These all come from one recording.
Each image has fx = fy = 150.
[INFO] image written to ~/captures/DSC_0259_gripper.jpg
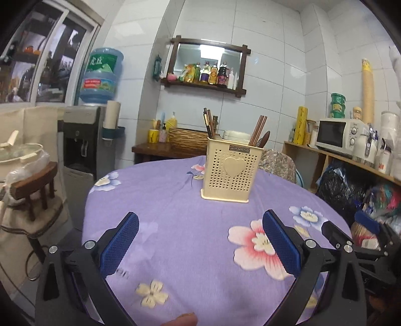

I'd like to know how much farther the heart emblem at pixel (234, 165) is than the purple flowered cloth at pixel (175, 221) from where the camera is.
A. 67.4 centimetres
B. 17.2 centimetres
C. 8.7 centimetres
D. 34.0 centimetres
C.

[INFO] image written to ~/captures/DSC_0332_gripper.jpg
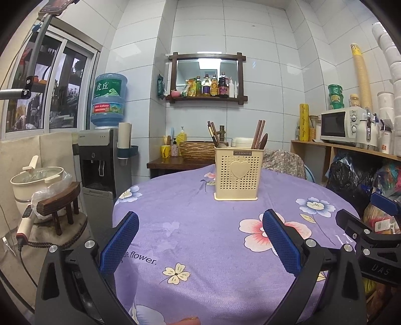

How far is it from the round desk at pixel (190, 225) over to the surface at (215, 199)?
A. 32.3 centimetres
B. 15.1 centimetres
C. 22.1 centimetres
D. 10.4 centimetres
B.

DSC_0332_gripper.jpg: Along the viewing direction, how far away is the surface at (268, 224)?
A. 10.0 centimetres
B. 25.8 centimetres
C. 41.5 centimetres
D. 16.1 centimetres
A.

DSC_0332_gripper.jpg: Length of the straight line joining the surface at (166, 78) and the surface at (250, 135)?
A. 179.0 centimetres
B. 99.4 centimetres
B.

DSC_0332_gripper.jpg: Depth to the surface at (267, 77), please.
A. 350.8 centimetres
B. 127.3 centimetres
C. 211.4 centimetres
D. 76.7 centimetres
B.

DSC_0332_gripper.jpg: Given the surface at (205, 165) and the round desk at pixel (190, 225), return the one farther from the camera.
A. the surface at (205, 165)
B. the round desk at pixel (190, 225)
A.

